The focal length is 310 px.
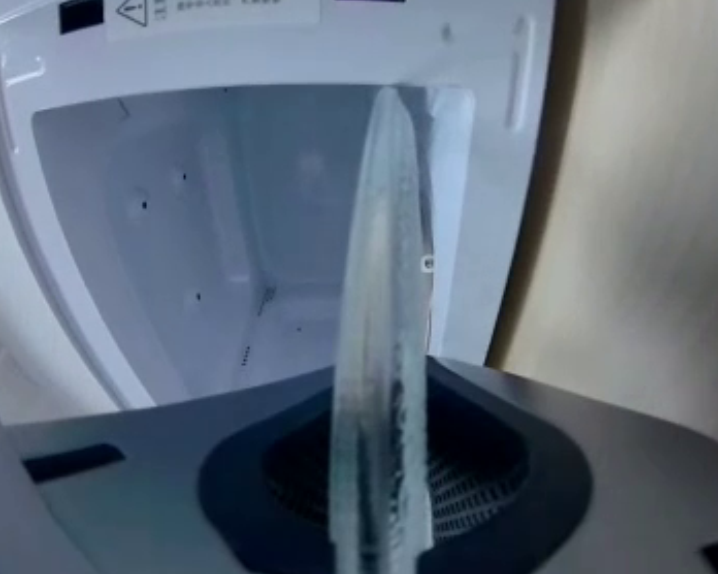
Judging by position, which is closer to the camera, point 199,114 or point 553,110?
point 553,110

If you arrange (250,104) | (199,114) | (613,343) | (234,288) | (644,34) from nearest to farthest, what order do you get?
(644,34)
(613,343)
(199,114)
(250,104)
(234,288)

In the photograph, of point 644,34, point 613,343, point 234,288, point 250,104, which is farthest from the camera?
point 234,288

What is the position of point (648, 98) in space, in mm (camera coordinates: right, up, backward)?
(84, 52, -55)

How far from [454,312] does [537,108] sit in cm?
9.8

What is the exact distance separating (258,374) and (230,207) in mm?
183

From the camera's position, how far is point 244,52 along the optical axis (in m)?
0.078

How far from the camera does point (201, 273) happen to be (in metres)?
0.289

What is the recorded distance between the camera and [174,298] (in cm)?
23.9

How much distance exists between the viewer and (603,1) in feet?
0.180

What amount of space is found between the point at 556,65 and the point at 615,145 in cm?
4.6

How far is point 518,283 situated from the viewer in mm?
152

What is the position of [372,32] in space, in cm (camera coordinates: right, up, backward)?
(0.1, 7.5, -7.4)

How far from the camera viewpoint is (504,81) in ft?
0.266

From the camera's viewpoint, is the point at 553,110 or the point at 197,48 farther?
the point at 553,110

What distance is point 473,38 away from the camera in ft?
0.239

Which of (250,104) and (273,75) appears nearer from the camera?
(273,75)

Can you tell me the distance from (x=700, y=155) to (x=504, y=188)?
0.224ft

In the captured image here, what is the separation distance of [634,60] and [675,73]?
16 millimetres

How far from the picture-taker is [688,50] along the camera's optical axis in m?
0.037

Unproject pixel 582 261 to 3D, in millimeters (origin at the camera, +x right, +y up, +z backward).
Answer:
(87, 7, -103)

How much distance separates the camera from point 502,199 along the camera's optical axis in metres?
0.109

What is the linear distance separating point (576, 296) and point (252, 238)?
1.193ft
